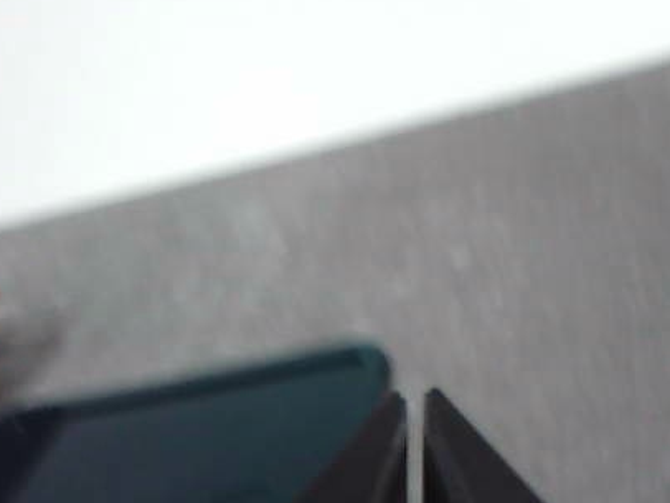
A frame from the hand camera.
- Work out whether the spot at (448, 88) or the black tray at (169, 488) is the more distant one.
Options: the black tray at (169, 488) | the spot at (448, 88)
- the spot at (448, 88)
